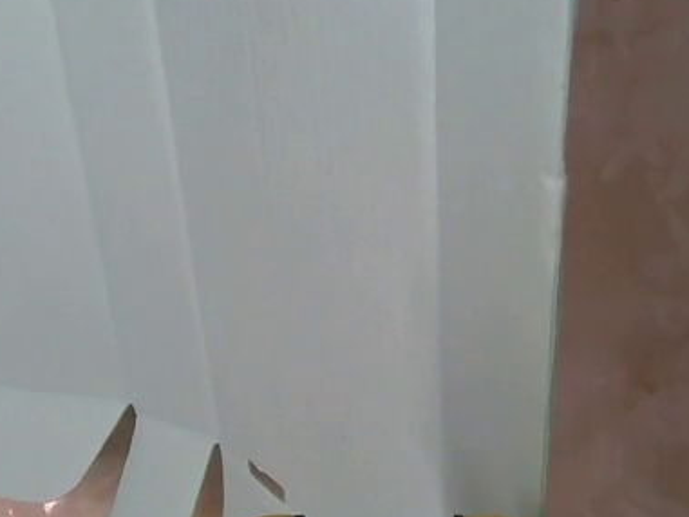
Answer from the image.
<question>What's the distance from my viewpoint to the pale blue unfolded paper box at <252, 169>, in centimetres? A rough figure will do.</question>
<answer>I'd estimate 16 cm.</answer>
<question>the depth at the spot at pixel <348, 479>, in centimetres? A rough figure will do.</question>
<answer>It's about 16 cm away.</answer>
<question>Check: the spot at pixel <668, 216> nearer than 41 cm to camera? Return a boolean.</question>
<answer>True</answer>
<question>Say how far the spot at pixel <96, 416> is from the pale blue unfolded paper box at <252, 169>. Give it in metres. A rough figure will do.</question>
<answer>They're about 0.13 m apart.</answer>
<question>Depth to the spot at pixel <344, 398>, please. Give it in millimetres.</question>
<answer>About 151 mm from the camera.</answer>
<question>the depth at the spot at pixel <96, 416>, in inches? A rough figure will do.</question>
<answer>9 in or so.</answer>
